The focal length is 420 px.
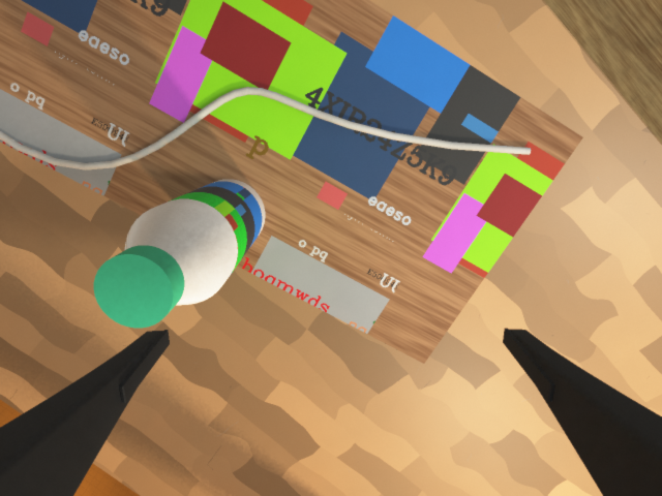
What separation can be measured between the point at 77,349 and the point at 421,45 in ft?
1.147

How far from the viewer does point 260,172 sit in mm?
304

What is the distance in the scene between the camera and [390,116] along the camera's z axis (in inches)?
11.57

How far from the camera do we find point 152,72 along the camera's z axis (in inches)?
11.30

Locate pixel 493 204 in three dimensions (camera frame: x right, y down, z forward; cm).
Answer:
(11.9, -3.2, 31.0)

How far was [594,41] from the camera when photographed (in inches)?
42.74

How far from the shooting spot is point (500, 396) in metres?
0.353

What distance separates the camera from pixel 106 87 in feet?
0.950

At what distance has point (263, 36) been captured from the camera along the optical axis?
0.921 feet

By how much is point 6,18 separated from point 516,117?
1.143 feet

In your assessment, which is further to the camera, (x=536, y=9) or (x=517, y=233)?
(x=517, y=233)

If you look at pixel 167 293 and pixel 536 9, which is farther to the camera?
pixel 536 9

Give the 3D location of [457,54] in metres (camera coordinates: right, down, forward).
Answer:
(0.085, -0.130, 0.283)

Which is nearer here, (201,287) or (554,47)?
(201,287)

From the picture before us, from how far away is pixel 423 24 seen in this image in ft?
0.914

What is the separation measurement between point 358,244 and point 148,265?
0.604 feet

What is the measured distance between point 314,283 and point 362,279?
3.7cm
